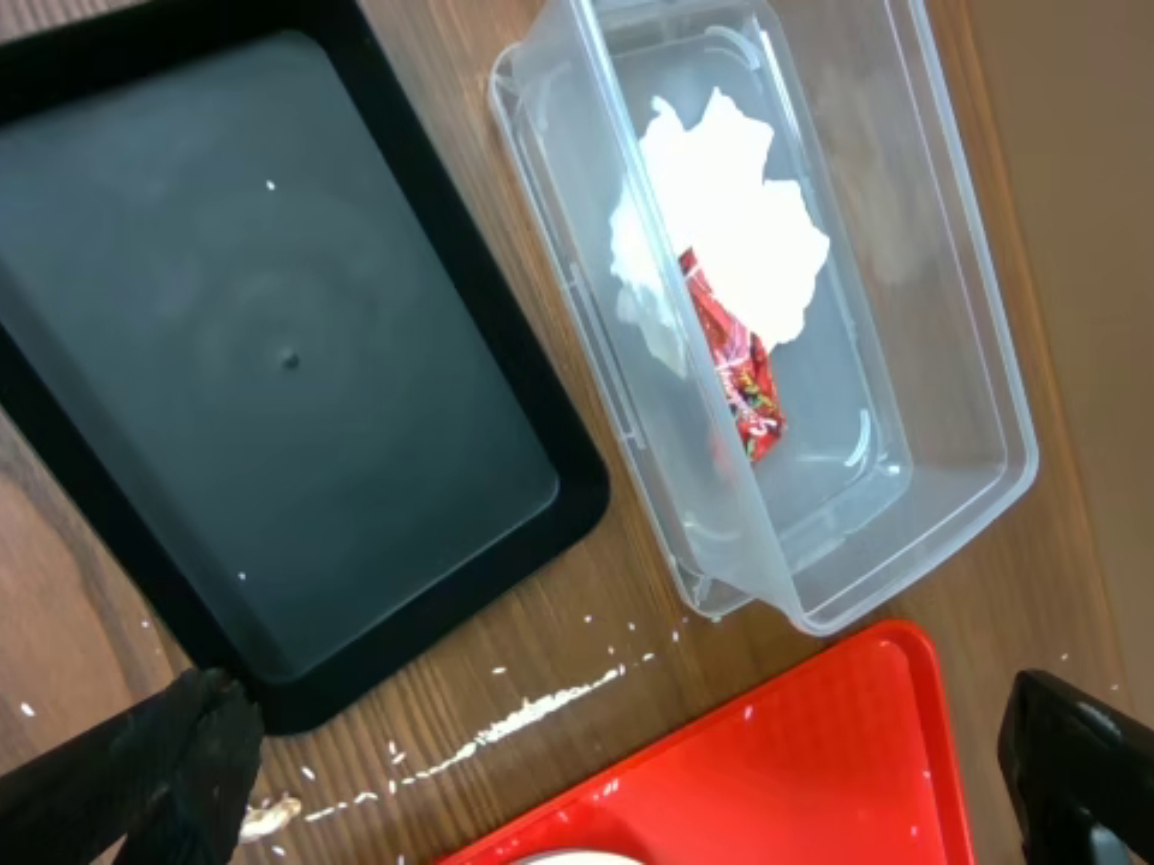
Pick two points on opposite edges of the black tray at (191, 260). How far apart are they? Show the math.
Actual size ≈ 20.3 cm
Opposite edges: (35, 446), (435, 158)
Apparent size = sqrt((435 - 35)^2 + (446 - 158)^2) = 493 px
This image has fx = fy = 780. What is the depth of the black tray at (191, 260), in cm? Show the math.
Distance = focal length * actual size / apparent size = 780 * 20.3 / 493 = 32.1 cm
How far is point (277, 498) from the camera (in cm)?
34.2
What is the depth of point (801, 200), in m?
0.445
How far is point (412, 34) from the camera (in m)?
0.364
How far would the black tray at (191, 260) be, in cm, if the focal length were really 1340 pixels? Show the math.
Distance = focal length * actual size / apparent size = 1340 * 20.3 / 493 = 55.2 cm
